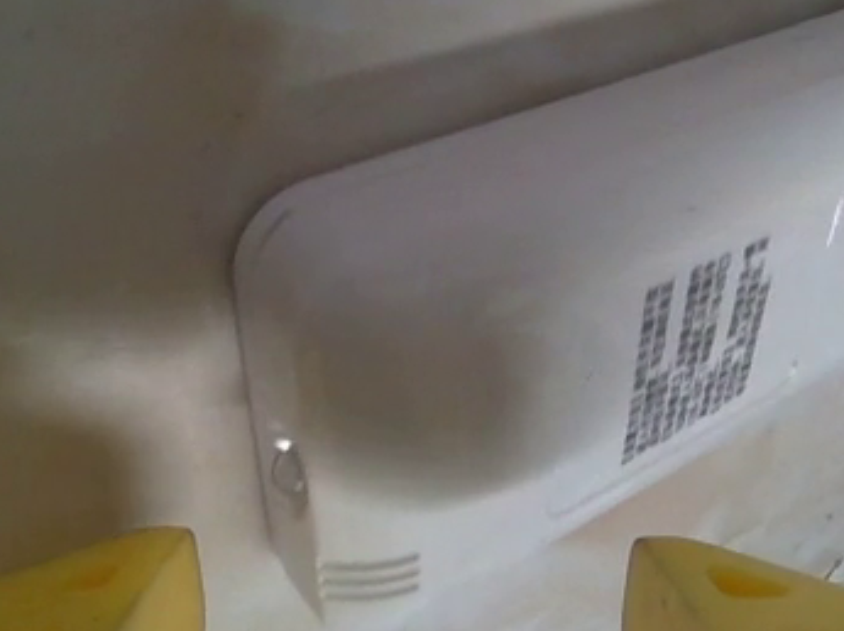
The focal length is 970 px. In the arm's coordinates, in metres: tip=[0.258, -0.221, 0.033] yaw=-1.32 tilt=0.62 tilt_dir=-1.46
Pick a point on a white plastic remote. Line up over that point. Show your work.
White plastic remote: pixel (546, 343)
Going straight down, the gripper lands at: (398, 560)
Gap right in the image: about 0.017 m
Gap up in the image: about 0.021 m
Image right, in the arm's axes = (cos(yaw), sin(yaw)) = (cos(-1.32), sin(-1.32)) = (0.248, -0.969)
Image up, in the arm's axes = (-sin(yaw), cos(yaw)) = (0.969, 0.248)
Move = gap right * image right + gap up * image up = 0.017 * (0.248, -0.969) + 0.021 * (0.969, 0.248) = (0.025, -0.011) m
Goal = tip + move = (0.258, -0.221) + (0.025, -0.011) = (0.283, -0.232) m
Distance to move = sqrt(0.025^2 + (-0.011)^2) = 0.027 m
Already lined up (within 0.02 m)? 0.027 >= 0.02, so no
